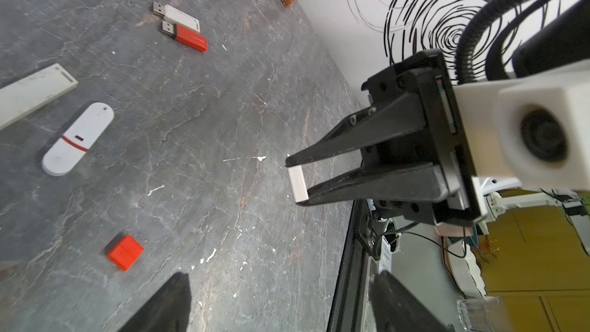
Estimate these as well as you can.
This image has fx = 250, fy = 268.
Query: Would the uncapped white drive located at 180,16 need to travel left to come in line with the gripper, which stays still?
Result: no
Query: Which side is the uncapped white drive located at 180,16 on compared to the red-striped drive located at 76,139 in the image, right or left?
Result: right
Query: Estimate from the photo: is the red cap located at 126,252 more than 30 centimeters from the gripper's fingertips in a straight line?
Result: no
Query: If the red-striped drive located at 76,139 were pushed to the uncapped white drive located at 180,16, would it move closer to the viewer or farther from the viewer?
Result: farther
